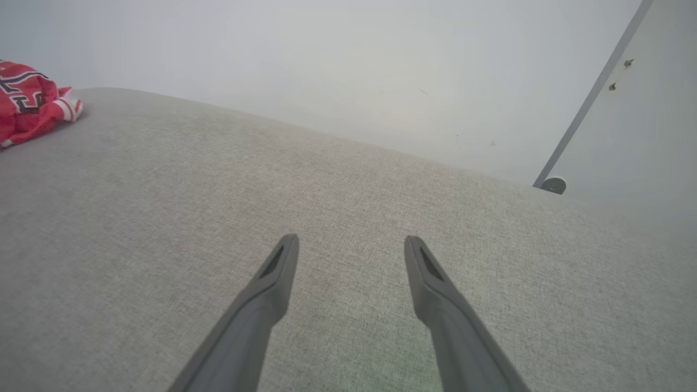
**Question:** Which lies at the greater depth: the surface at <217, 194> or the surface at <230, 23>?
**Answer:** surface at <230, 23>

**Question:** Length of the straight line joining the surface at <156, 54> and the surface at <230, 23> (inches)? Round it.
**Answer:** 9

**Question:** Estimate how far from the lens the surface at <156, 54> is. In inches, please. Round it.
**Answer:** 24

